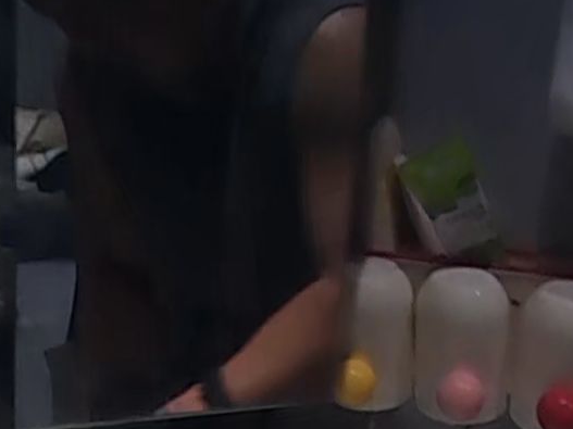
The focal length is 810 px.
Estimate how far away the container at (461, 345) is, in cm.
59.4
